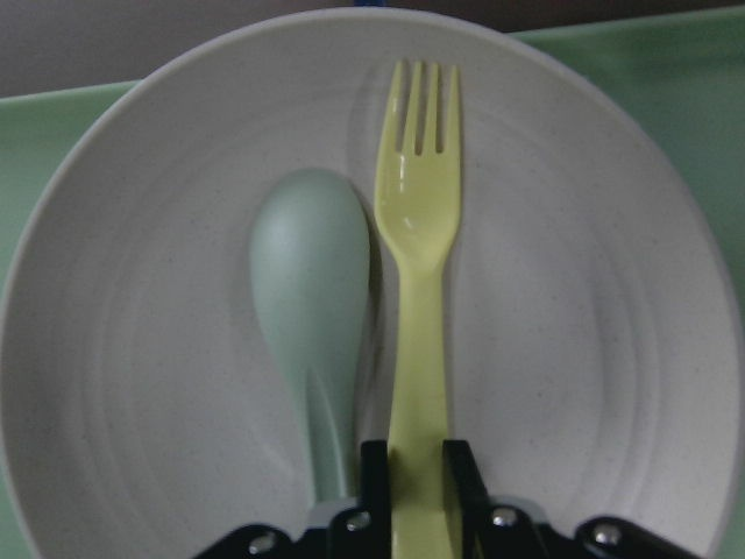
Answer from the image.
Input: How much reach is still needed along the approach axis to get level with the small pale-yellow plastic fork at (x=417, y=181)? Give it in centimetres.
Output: Approximately 0.9 cm.
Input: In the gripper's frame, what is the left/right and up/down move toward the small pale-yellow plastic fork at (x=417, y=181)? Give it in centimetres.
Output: Right by 0.1 cm / up by 8.7 cm.
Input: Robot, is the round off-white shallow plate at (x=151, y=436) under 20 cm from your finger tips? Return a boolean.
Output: true
